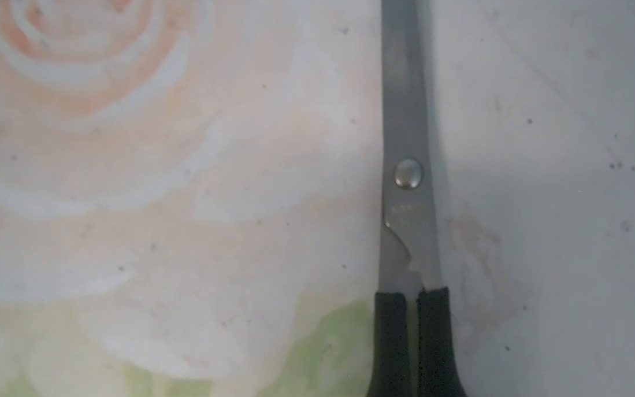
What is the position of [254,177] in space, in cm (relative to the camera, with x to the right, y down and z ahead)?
(-1.3, -0.4, 9.4)

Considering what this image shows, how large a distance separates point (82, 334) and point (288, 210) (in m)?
0.053

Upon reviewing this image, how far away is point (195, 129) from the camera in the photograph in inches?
3.77

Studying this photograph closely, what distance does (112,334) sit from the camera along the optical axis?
9.8 centimetres

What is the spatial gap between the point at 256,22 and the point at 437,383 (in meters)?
0.084

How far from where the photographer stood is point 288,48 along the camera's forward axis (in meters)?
0.093

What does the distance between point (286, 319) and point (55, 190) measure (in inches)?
2.19

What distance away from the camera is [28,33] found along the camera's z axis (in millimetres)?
100

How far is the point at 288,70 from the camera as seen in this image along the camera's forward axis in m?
0.093

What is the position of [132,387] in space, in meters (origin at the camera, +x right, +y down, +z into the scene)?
(-0.041, 0.041, 0.098)

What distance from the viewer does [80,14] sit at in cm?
9.9

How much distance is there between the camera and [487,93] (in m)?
0.087

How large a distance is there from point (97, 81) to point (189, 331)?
54mm

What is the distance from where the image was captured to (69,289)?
10.0 cm

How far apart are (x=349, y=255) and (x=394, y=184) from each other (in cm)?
1.9

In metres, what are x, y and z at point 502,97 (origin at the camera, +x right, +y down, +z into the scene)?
(0.043, -0.022, 0.086)

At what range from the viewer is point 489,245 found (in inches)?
3.39

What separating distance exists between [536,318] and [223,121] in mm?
85
